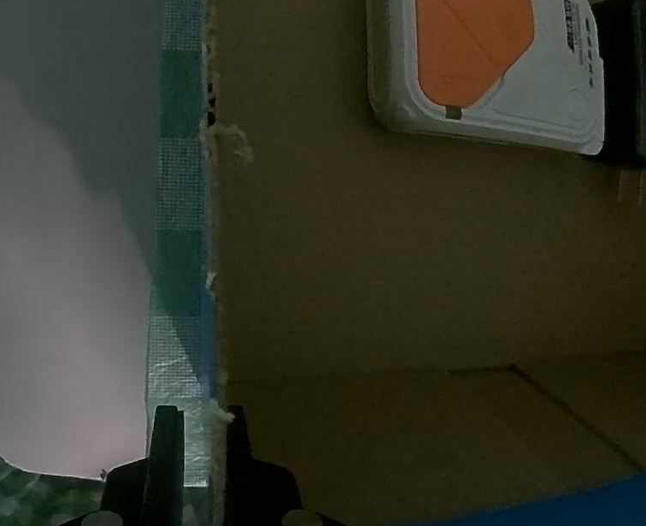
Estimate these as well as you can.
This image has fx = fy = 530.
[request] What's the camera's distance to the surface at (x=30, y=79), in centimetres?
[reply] 13.7 centimetres or so.
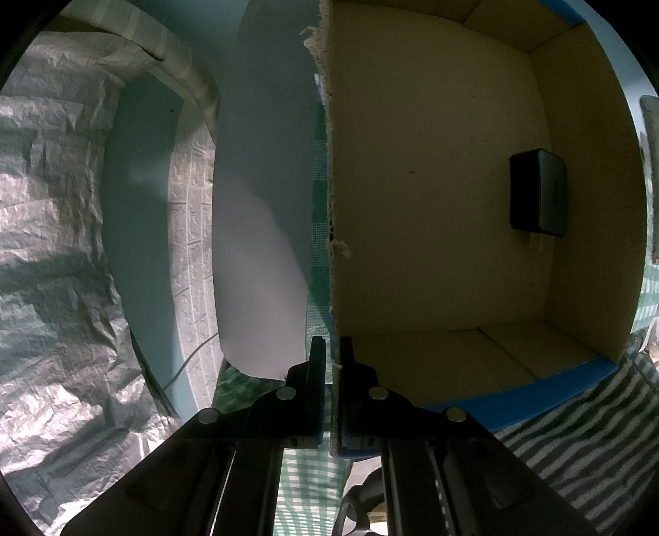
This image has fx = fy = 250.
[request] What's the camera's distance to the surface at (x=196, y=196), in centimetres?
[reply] 51.6 centimetres or so.
